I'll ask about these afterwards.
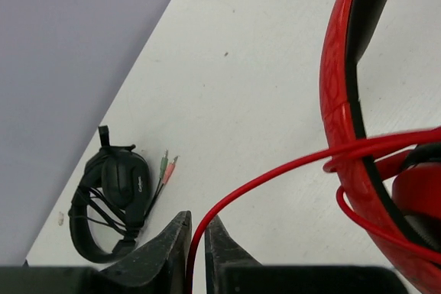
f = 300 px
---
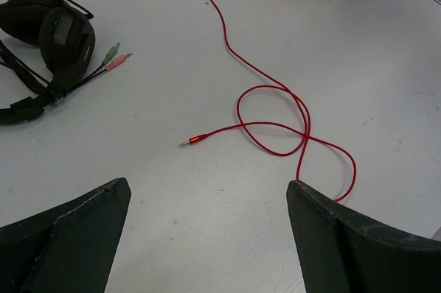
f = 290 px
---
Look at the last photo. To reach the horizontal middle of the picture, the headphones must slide right.
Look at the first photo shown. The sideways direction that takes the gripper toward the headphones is left.
